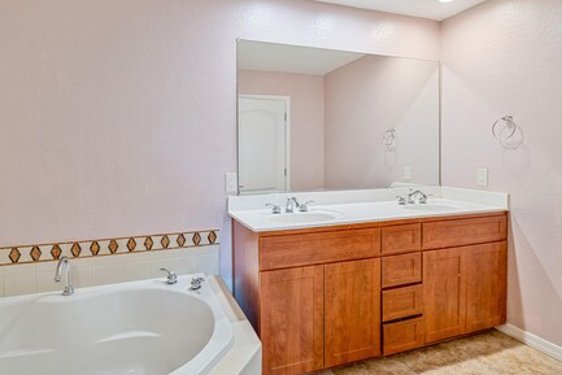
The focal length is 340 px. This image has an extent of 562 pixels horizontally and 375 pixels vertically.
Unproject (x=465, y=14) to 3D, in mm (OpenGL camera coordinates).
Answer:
(1345, 1285, -2506)

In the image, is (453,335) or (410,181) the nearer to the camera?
(453,335)

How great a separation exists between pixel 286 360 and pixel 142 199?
116 centimetres

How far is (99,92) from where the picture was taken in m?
1.74

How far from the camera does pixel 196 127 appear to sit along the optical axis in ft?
6.54

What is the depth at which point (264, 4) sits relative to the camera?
6.88 ft

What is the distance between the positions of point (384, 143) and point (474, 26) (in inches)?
40.1

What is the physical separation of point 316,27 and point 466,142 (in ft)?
4.53

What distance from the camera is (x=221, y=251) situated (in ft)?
6.99

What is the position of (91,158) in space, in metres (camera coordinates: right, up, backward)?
(-1.06, 0.16, -1.76)

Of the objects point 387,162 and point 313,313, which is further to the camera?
point 387,162

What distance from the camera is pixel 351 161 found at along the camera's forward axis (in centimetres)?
256

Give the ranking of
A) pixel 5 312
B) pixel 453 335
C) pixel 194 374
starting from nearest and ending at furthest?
pixel 194 374 < pixel 5 312 < pixel 453 335

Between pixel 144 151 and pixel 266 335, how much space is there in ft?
3.92

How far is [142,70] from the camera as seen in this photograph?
1.82 metres

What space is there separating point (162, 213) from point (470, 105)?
7.47ft

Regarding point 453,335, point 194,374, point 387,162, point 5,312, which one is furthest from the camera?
point 387,162

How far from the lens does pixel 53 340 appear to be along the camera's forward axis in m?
1.63

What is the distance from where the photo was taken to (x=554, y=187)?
6.93ft

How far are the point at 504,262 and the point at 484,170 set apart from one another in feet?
2.02

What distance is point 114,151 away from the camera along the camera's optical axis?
1809mm

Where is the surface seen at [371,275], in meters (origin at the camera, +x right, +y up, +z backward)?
(0.49, -0.48, -1.97)

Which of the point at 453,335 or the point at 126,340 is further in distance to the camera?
the point at 453,335
